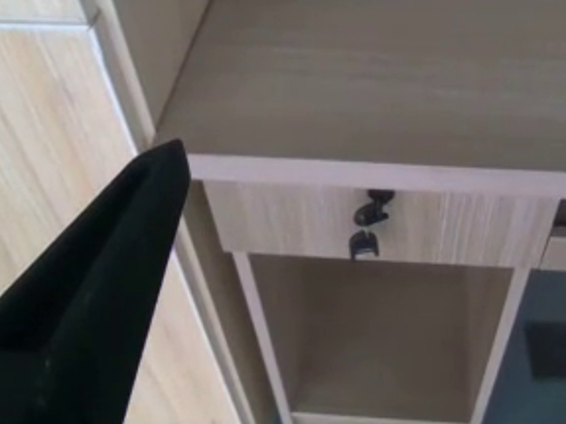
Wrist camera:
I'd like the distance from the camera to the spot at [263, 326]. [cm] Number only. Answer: 76.4
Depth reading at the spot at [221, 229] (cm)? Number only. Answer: 59.9
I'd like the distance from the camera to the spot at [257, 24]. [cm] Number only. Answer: 60.4
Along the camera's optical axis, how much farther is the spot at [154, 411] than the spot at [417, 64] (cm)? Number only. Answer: 37.3
